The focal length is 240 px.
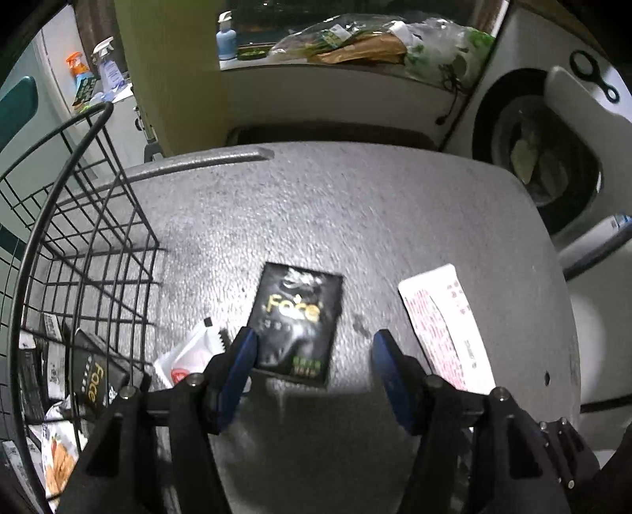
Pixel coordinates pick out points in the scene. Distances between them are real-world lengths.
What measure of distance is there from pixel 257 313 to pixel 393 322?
8.6 cm

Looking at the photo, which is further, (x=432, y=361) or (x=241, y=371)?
(x=432, y=361)

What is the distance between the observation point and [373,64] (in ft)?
1.643

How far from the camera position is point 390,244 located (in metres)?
0.175

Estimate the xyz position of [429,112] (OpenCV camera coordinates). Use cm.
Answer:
(38.5, -51.7, 61.6)

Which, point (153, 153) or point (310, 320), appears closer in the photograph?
point (310, 320)

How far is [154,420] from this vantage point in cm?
6.0

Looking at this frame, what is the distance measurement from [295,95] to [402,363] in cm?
72.4

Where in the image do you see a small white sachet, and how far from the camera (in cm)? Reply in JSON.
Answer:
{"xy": [185, 356], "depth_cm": 11.7}

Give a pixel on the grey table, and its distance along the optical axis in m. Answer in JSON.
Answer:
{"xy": [336, 206], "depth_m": 0.185}

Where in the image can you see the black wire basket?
(51, 189)

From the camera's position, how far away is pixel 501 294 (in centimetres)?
16.6

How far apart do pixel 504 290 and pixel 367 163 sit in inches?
6.78

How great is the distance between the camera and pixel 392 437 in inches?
4.80

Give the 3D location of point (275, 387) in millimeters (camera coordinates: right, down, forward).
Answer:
(-23, 70, 132)

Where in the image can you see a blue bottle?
(226, 38)

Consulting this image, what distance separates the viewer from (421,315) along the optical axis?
154 mm

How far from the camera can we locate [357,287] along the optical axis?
16.0 cm

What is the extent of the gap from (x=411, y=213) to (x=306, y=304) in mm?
121

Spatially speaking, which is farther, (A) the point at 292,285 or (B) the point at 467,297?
(B) the point at 467,297

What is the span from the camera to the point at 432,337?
0.489ft
